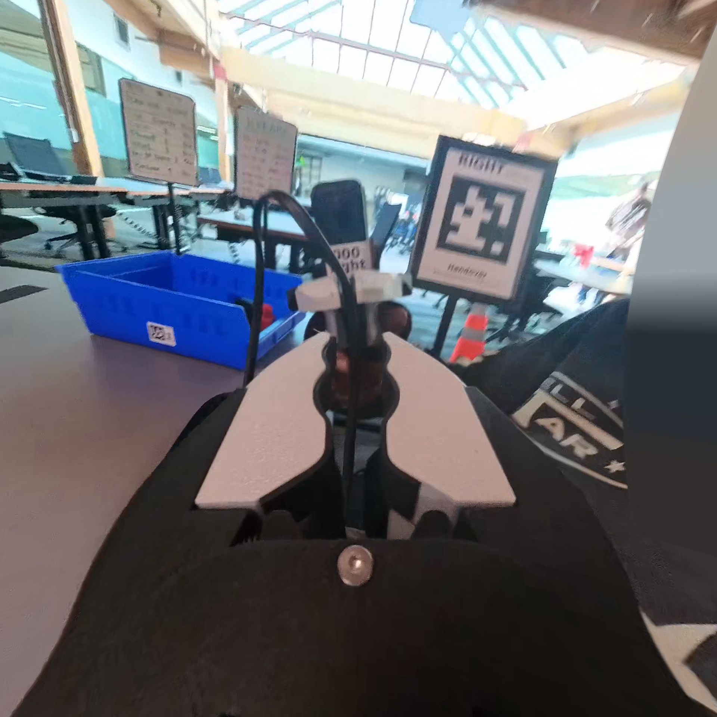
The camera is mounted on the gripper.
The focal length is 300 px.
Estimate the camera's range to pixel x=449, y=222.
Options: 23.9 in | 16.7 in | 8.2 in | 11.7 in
23.9 in

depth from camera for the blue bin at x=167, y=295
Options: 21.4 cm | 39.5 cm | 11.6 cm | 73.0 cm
39.5 cm

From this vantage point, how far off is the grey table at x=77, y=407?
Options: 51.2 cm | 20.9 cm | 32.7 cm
32.7 cm

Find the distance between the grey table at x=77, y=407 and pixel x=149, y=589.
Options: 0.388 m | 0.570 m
0.388 m

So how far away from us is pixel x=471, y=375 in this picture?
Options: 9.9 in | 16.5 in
16.5 in

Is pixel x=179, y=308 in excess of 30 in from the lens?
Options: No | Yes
No

